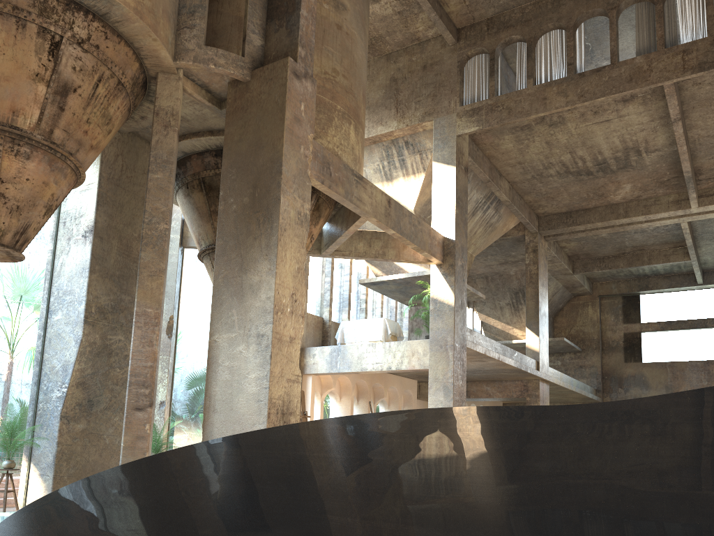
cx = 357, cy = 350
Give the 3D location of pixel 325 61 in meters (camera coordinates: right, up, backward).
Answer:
(-0.55, 5.04, -10.66)

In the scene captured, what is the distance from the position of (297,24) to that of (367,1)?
186 inches

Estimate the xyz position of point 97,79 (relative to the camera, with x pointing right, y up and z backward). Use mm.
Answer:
(-3187, 3331, -7519)

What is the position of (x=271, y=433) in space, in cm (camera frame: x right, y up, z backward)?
(-17, -17, -123)

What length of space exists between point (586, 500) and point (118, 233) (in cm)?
1025

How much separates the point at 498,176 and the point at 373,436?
17.5 metres

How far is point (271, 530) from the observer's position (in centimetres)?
64

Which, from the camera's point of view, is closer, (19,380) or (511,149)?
(511,149)

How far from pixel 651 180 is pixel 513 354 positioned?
637cm

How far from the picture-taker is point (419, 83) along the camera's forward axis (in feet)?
49.9

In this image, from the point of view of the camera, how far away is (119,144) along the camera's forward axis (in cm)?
992

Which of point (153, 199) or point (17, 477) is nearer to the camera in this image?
point (153, 199)

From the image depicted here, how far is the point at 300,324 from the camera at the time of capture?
795cm

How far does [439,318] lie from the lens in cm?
1393

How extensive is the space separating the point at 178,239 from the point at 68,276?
402 centimetres

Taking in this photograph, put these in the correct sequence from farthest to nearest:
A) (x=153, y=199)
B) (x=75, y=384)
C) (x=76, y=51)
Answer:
(x=75, y=384) > (x=153, y=199) > (x=76, y=51)

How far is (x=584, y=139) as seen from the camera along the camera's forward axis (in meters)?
15.5

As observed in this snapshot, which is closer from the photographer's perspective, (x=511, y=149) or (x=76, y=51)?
(x=76, y=51)

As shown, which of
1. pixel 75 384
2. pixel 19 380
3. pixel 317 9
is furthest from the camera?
pixel 19 380

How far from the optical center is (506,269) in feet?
81.7

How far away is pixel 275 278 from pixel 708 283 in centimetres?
2421

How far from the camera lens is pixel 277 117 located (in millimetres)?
7987

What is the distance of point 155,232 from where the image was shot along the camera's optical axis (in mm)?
7935
